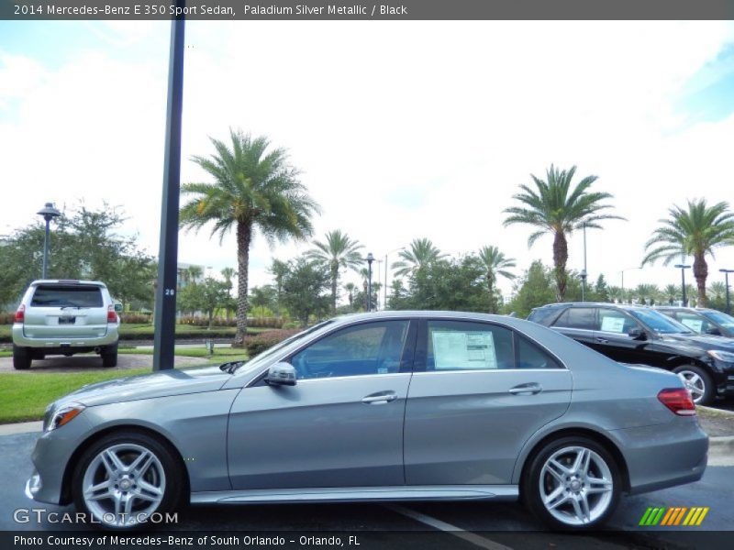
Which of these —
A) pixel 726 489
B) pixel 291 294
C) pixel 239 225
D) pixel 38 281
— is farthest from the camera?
pixel 291 294

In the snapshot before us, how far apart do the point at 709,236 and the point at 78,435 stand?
35.6 metres

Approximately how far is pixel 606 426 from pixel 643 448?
296 mm

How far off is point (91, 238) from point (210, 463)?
2570 cm

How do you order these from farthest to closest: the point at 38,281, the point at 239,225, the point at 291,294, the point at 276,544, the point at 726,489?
the point at 291,294, the point at 239,225, the point at 38,281, the point at 726,489, the point at 276,544

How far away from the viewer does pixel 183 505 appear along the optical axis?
377 cm

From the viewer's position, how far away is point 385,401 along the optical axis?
3830 millimetres

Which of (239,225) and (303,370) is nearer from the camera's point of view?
(303,370)

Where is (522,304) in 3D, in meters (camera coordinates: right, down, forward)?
(10.74, 2.06, 37.81)

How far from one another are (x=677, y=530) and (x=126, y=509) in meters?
3.93

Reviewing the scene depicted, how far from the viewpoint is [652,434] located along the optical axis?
3.90m

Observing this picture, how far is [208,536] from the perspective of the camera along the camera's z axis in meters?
3.70

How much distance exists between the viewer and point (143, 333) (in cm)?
2891

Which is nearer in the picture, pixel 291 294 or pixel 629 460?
pixel 629 460

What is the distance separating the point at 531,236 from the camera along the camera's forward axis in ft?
99.5

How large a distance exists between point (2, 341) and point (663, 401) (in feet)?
91.8

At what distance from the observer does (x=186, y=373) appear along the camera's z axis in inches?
172

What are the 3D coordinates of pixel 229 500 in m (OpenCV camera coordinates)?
(-0.92, 1.51, 3.67)

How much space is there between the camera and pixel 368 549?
3541 millimetres

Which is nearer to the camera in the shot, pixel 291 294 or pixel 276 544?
pixel 276 544

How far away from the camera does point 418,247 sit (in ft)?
157

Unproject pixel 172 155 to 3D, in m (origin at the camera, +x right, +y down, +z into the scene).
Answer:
(-2.38, -1.46, 6.68)

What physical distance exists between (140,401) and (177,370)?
0.88 metres
